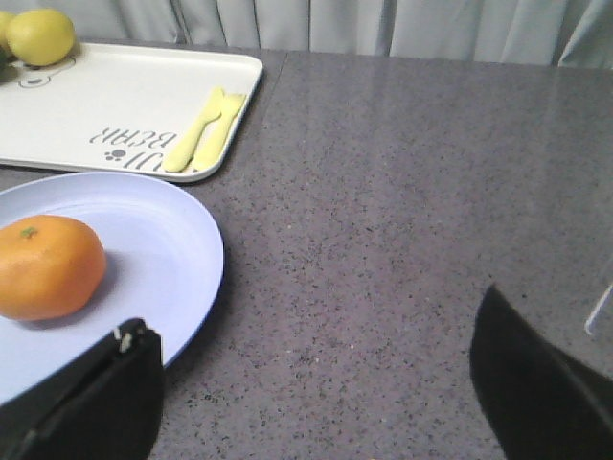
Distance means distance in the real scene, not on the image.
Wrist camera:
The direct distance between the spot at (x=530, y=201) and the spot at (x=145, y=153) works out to 368 mm.
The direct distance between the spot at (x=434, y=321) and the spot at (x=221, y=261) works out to 155 mm.
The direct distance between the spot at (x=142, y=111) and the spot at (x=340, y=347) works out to 361 mm.
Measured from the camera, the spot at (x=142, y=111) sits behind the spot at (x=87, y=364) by 440 mm.
